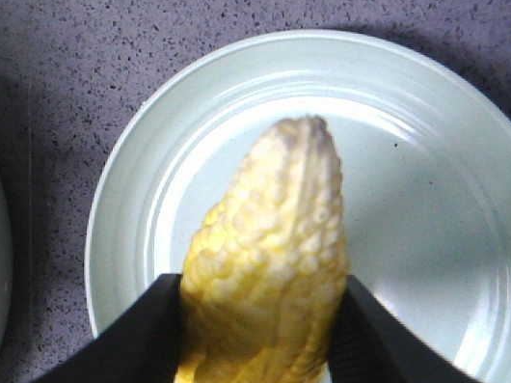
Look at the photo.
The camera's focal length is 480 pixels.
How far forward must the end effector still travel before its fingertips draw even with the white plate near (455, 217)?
Still 6.1 cm.
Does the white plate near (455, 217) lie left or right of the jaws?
Right!
